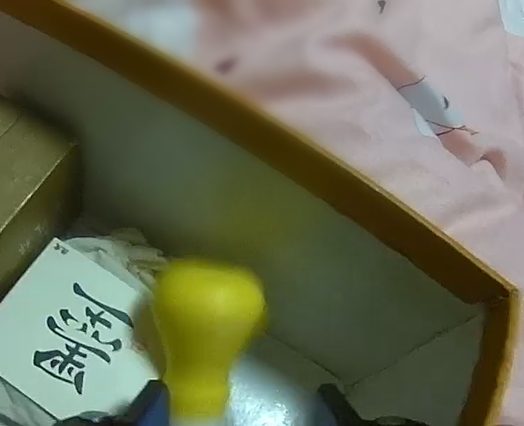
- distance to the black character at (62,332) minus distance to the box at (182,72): 0.033 m.
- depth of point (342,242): 0.162 m.
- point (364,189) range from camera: 0.144 m.
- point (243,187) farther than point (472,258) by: 0.024 m.
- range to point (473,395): 0.128 m.
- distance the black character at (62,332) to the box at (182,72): 0.101 m.
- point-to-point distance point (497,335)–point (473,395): 0.019 m.
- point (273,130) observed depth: 0.145 m.
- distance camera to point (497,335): 0.135 m.
